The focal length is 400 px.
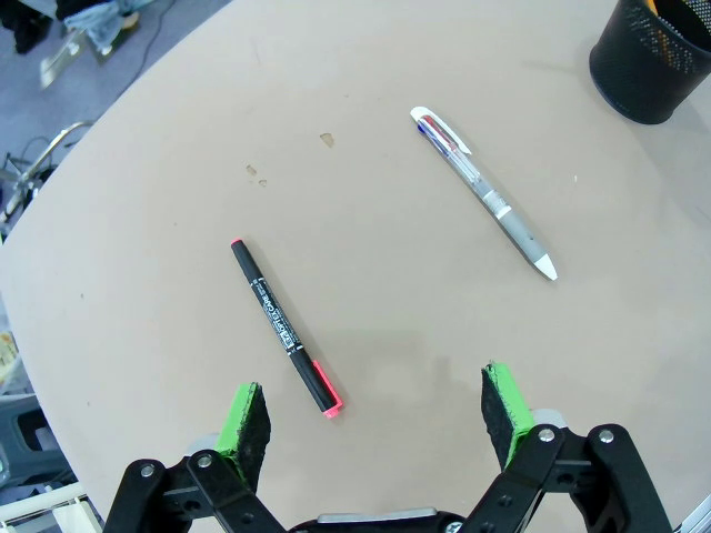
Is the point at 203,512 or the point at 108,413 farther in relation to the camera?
the point at 108,413

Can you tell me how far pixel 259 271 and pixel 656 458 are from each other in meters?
0.307

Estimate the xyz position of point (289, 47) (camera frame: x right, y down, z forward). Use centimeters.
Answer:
(-5.2, -17.8, 28.2)

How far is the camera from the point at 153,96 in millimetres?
302

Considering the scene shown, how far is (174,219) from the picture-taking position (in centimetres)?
28.2

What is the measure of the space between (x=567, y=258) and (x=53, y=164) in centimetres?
201.2

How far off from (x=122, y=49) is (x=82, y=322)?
71.42 inches

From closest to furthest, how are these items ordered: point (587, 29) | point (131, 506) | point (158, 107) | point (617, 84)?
1. point (131, 506)
2. point (617, 84)
3. point (587, 29)
4. point (158, 107)

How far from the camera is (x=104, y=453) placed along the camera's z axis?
0.901 feet

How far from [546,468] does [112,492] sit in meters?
0.353

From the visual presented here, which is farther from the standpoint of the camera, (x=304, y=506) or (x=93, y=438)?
(x=93, y=438)

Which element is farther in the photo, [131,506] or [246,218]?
[246,218]

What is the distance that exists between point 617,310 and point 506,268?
8.2cm

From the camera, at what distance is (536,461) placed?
0.082 metres

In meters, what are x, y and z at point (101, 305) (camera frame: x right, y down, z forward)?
(-0.210, 0.028, 0.288)

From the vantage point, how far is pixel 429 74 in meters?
0.259

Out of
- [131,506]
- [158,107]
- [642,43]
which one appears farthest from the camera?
[158,107]

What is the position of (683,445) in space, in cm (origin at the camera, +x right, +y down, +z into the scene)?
(23.5, 12.4, 19.8)

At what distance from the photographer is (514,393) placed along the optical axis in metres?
0.118

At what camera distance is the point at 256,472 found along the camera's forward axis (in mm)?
115

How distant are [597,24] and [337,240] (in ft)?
0.905

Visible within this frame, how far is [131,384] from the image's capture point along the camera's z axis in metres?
0.275

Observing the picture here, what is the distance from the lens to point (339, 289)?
25.4 centimetres
